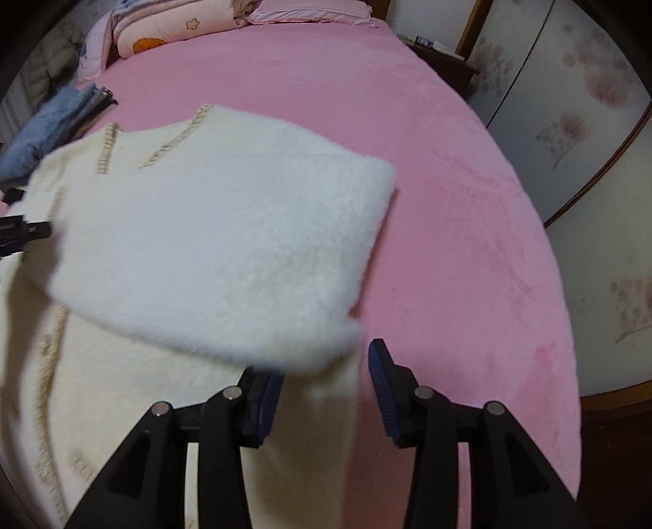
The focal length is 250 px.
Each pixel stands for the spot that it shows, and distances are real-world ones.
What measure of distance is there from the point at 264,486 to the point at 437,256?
20.5cm

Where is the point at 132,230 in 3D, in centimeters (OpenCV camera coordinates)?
(-16.4, -4.2, 15.9)

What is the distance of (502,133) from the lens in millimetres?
892

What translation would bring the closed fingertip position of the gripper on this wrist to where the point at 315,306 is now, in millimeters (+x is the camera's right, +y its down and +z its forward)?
(-7, -22, 3)

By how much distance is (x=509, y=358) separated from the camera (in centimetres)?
15.7

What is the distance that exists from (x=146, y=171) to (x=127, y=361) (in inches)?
7.62

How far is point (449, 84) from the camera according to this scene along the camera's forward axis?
997mm

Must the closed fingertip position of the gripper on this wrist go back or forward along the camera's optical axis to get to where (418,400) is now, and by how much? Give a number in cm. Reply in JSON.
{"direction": "back", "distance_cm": 6.1}

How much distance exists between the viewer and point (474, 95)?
3.423 feet

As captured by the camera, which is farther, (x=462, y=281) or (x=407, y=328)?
(x=462, y=281)

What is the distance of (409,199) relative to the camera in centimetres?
21.1

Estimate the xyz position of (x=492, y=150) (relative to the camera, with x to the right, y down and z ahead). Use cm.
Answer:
(27.4, -21.5, 30.0)

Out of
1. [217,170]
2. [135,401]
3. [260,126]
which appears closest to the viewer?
[135,401]

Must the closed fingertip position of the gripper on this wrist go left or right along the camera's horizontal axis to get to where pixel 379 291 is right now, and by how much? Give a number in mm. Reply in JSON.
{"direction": "right", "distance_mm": 35}

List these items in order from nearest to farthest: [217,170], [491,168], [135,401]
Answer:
[135,401]
[217,170]
[491,168]

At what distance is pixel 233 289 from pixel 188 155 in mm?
180

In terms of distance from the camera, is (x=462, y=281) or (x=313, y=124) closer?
(x=462, y=281)

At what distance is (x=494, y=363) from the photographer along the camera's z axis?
0.506 ft

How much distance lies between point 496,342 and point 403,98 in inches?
15.44

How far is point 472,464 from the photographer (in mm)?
49

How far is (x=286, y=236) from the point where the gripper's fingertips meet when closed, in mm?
73

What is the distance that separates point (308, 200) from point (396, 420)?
0.493 feet

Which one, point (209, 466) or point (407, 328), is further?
point (407, 328)

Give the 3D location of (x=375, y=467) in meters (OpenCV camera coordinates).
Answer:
(0.030, 0.115, 0.118)

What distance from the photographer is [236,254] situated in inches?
5.73

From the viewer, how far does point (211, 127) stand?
8.85 inches

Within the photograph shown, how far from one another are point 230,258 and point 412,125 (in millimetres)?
301
